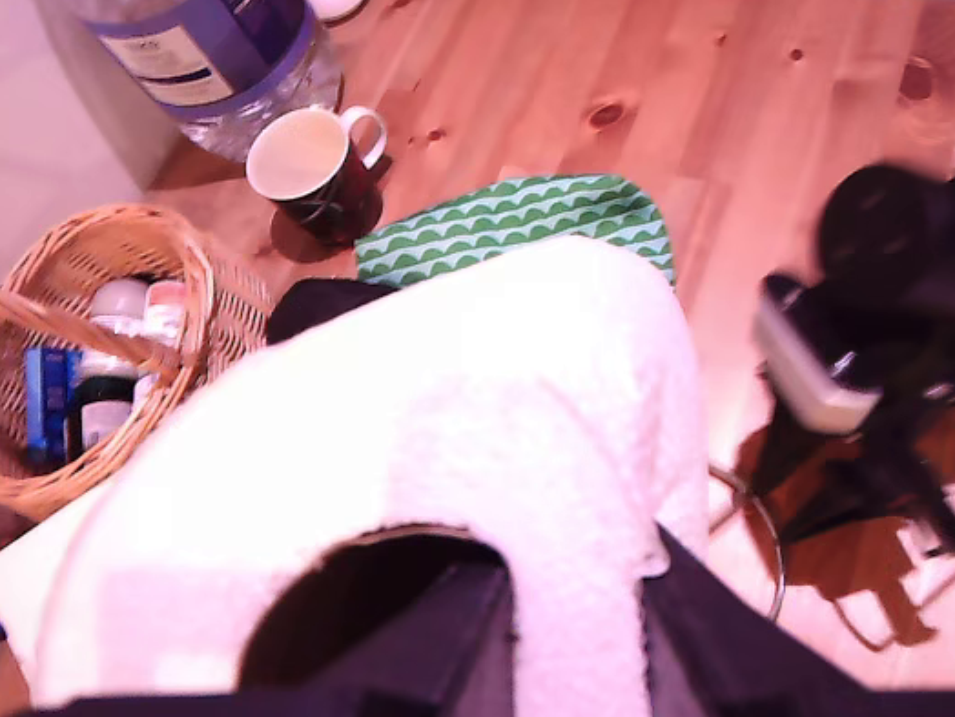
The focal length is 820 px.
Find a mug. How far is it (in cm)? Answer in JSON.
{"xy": [305, 166], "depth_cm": 62.8}
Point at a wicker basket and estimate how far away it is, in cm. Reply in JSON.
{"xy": [115, 241], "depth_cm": 59.4}
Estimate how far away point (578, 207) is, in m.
0.576
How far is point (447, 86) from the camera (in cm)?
71.7
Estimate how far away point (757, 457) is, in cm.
52.3
